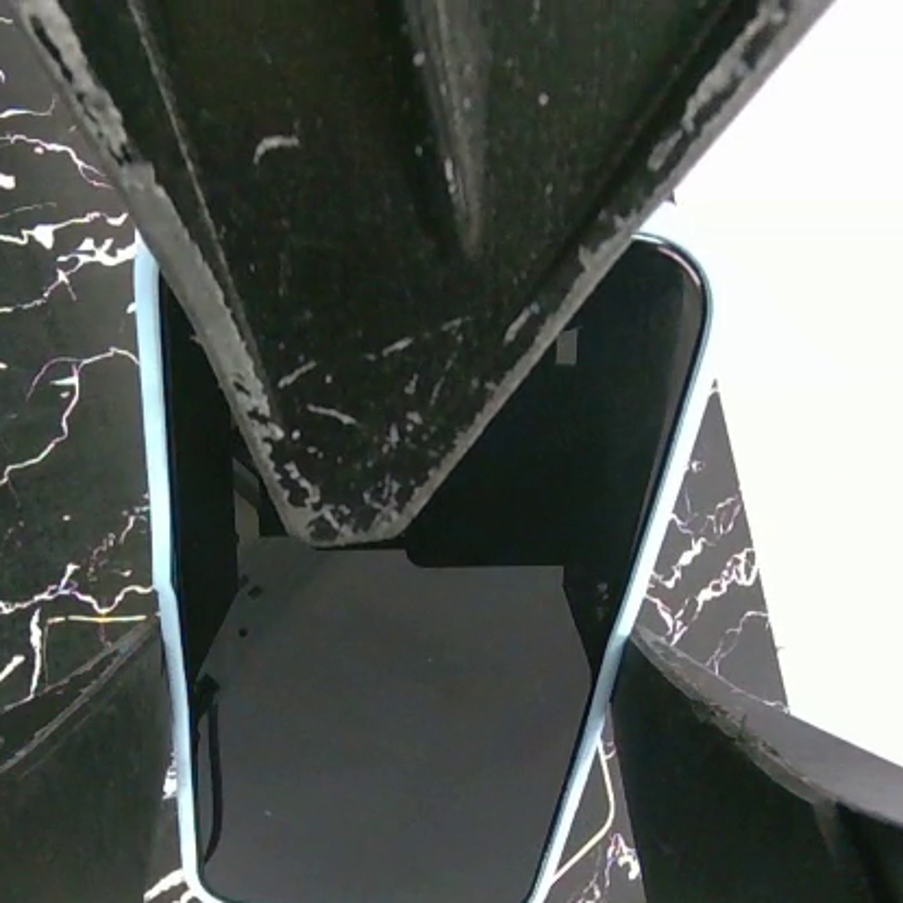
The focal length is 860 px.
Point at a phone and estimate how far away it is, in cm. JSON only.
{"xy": [388, 706], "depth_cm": 14.6}
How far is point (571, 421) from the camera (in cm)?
11.5
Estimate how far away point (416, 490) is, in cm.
8.4
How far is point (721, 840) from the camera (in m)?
0.09
